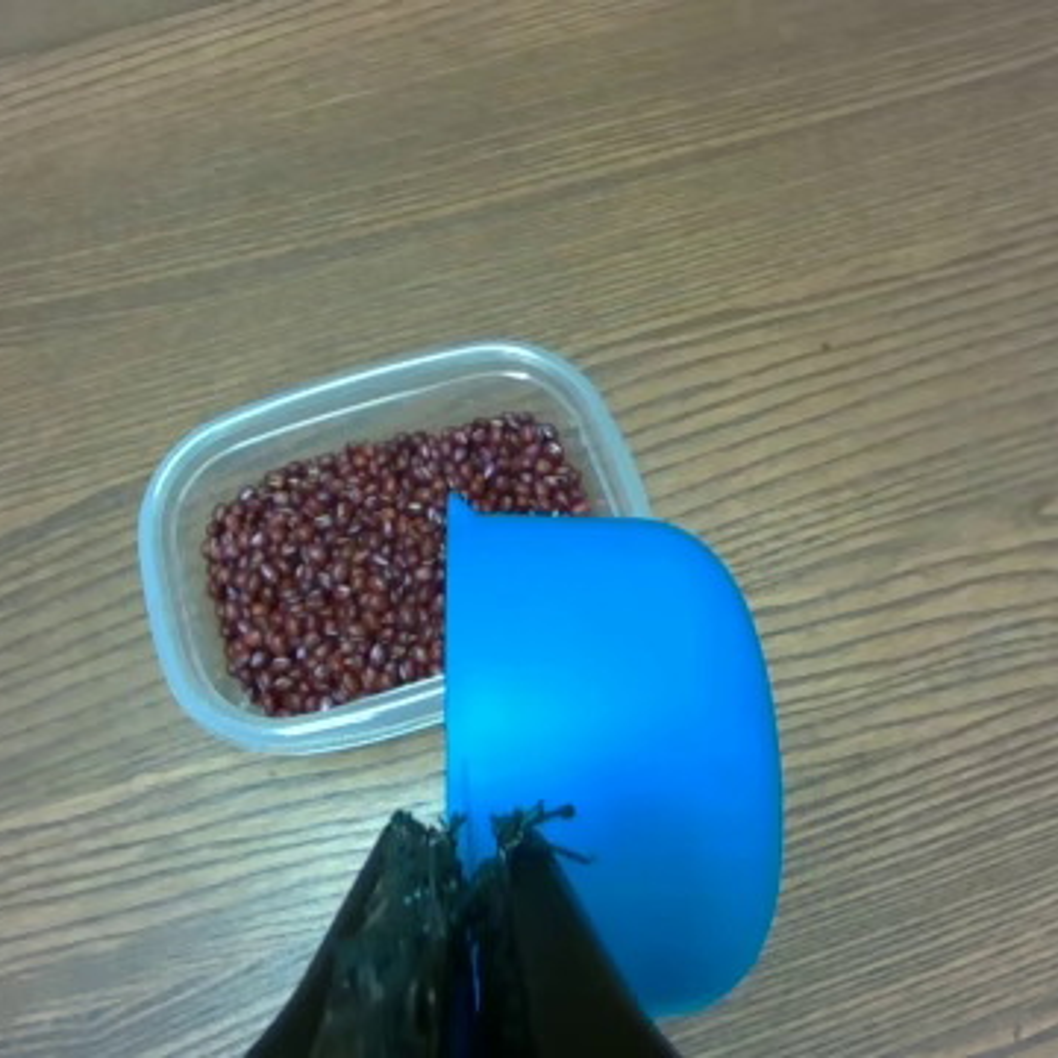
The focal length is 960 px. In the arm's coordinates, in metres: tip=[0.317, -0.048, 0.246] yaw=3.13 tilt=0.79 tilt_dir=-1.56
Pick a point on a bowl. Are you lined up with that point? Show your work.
Bowl: pixel (427, 392)
Where the gripper would land if lowered vertically: (501, 878)
Gap right in the picture: about -0.027 m
Gap up in the picture: about 0.159 m
Picture right, in the arm's axes = (cos(yaw), sin(yaw)) = (cos(3.13), sin(3.13)) = (-1.000, 0.012)
Picture up, in the arm's axes = (-sin(yaw), cos(yaw)) = (-0.012, -1.000)
Move = gap right * picture right + gap up * picture up = -0.027 * (-1.000, 0.012) + 0.159 * (-0.012, -1.000) = (0.025, -0.159) m
Target = tip + move = (0.317, -0.048) + (0.025, -0.159) = (0.342, -0.207) m
Distance to move = sqrt(0.025^2 + (-0.159)^2) = 0.161 m
Lined up (within 0.02 m)? 0.161 >= 0.02, so no
